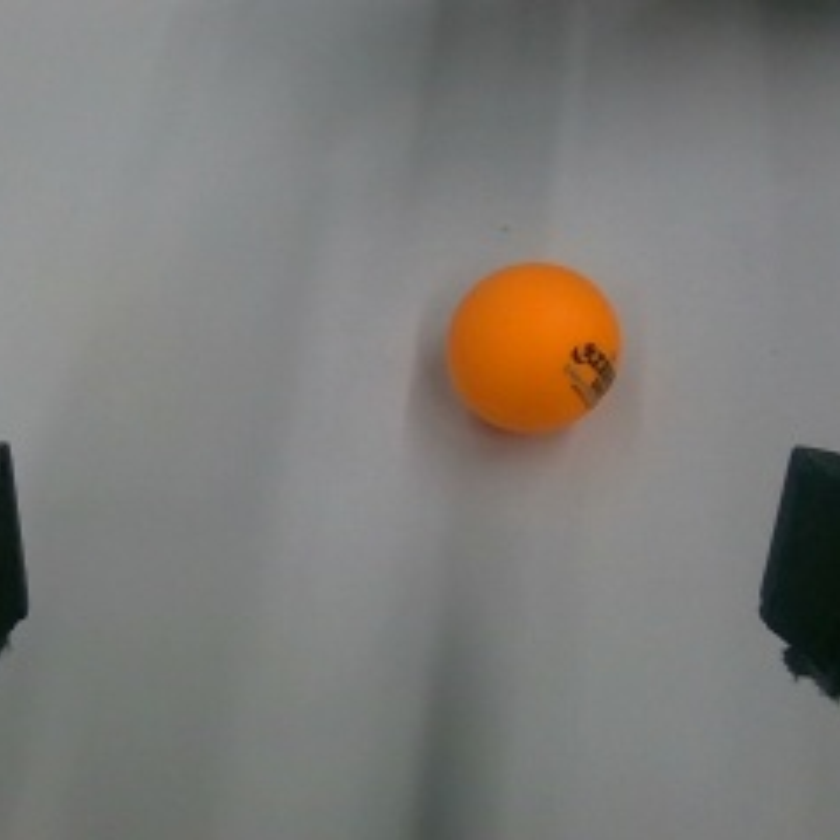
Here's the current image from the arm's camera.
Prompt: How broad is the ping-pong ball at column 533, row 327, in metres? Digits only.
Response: 0.037

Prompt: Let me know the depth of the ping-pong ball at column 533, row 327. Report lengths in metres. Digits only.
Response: 0.167

